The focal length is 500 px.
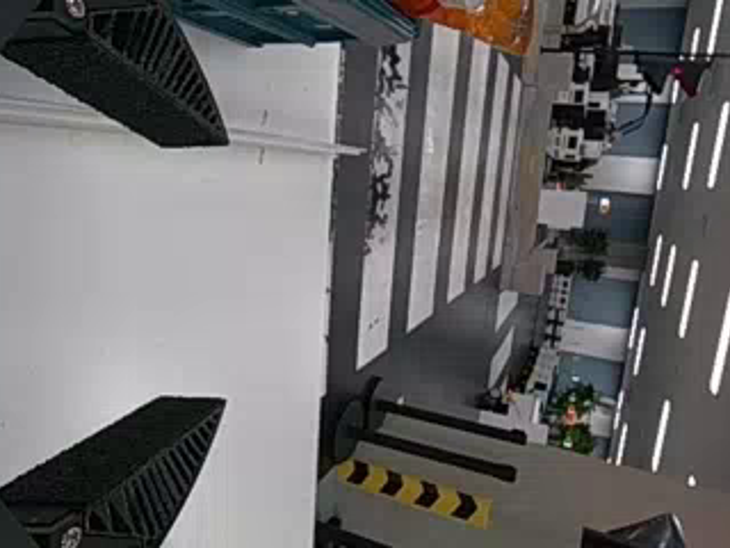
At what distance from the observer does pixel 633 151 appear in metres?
12.82

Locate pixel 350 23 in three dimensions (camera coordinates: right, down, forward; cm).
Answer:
(-1.0, -17.5, 34.6)

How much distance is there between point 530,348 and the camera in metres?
12.74

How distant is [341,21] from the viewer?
0.34 m

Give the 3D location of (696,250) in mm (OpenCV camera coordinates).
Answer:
(5253, -381, 7409)

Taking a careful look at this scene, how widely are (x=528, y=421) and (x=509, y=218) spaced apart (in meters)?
2.68

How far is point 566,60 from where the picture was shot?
5884 mm

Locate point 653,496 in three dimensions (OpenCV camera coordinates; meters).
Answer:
(1.494, 1.154, 2.442)

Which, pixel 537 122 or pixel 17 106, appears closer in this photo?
pixel 17 106

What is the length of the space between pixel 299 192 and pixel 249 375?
0.668 ft

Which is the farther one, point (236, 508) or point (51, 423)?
point (236, 508)

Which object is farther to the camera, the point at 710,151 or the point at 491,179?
the point at 710,151

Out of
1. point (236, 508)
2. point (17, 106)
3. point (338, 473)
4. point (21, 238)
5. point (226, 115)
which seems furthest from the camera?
point (338, 473)

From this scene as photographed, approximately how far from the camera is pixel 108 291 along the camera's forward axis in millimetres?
361

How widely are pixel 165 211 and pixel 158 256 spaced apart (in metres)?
0.04

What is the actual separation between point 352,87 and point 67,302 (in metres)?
2.00

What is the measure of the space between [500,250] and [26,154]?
609.6cm

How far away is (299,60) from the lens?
52.0 centimetres

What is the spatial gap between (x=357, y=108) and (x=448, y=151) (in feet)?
4.79

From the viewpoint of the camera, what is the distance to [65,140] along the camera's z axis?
317mm

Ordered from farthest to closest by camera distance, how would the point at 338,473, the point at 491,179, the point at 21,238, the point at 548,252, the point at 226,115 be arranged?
the point at 548,252 → the point at 491,179 → the point at 338,473 → the point at 226,115 → the point at 21,238

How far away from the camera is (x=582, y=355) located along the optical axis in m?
13.67

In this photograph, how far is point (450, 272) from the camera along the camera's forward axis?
4.06m
